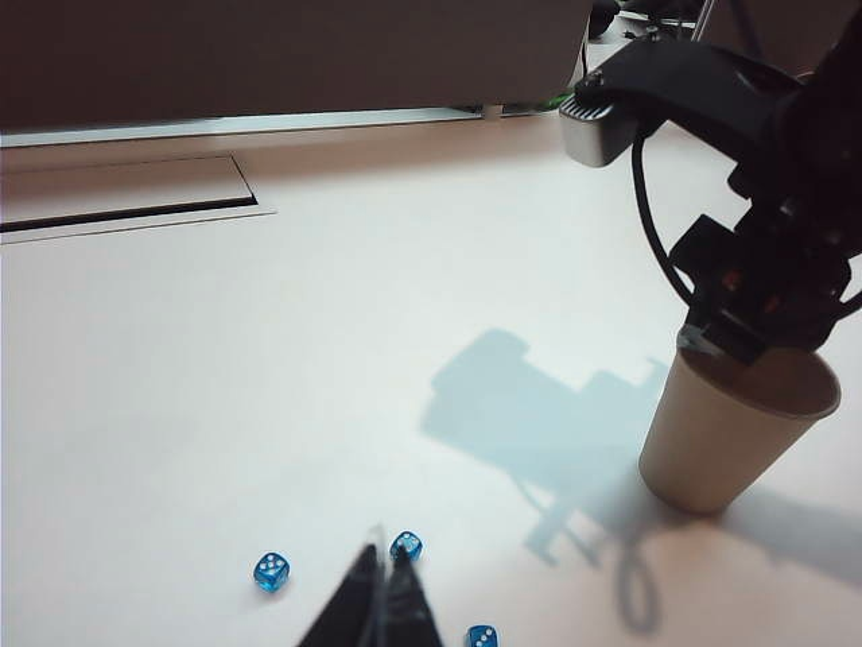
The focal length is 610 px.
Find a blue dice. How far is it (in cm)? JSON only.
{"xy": [271, 570], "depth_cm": 26.8}
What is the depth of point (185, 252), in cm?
45.3
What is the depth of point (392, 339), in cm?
41.4
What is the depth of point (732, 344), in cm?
26.7
